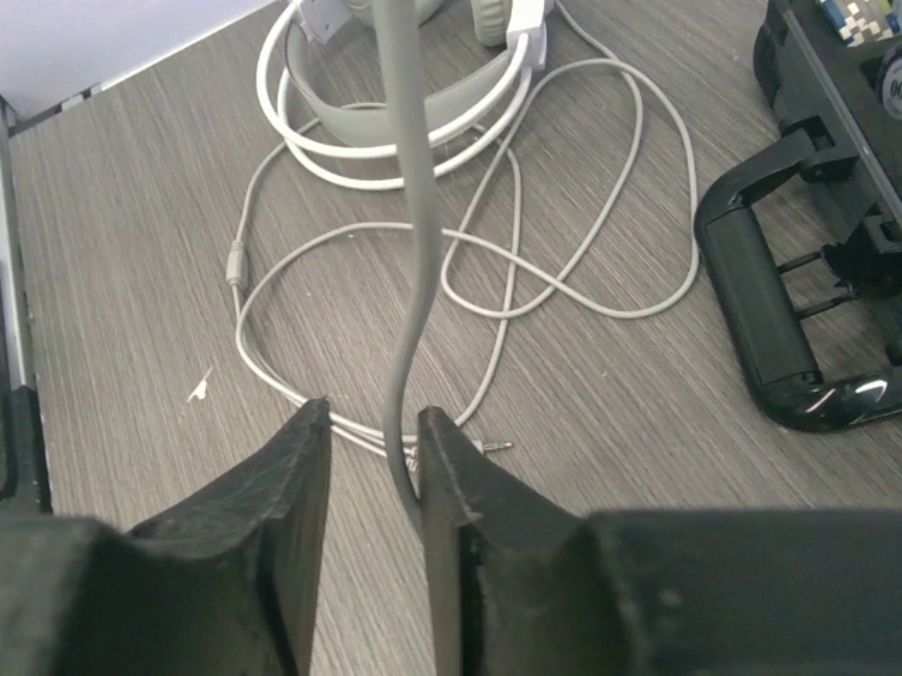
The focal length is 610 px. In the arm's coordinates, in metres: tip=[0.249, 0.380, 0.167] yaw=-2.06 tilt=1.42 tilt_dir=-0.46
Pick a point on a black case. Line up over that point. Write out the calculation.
Black case: pixel (866, 158)
Where the gripper would land: (445, 554)
Error right in the image ≈ 0.196 m
Error up in the image ≈ 0.138 m
Image right, in the arm's axes = (cos(yaw), sin(yaw)) = (cos(-2.06), sin(-2.06)) = (-0.470, -0.883)
Image up, in the arm's axes = (-sin(yaw), cos(yaw)) = (0.883, -0.470)
Move = error right × image right + error up × image up = 0.196 × (-0.470, -0.883) + 0.138 × (0.883, -0.470) = (0.030, -0.238) m
New position = tip + move = (0.249, 0.380) + (0.030, -0.238) = (0.279, 0.142) m
Distance to move = √(0.030² + (-0.238)²) = 0.240 m
Lined up before moving (within 0.02 m)? 0.240 ≥ 0.02, so no
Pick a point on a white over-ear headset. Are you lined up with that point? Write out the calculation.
White over-ear headset: pixel (458, 111)
Where the gripper would land: (445, 554)
Error right in the image ≈ 0.027 m
Error up in the image ≈ 0.235 m
Image right, in the arm's axes = (cos(yaw), sin(yaw)) = (cos(-2.06), sin(-2.06)) = (-0.470, -0.883)
Image up, in the arm's axes = (-sin(yaw), cos(yaw)) = (0.883, -0.470)
Move = error right × image right + error up × image up = 0.027 × (-0.470, -0.883) + 0.235 × (0.883, -0.470) = (0.195, -0.134) m
New position = tip + move = (0.249, 0.380) + (0.195, -0.134) = (0.444, 0.246) m
Distance to move = √(0.195² + (-0.134)²) = 0.237 m
Lined up (within 0.02 m)? 0.237 ≥ 0.02, so no
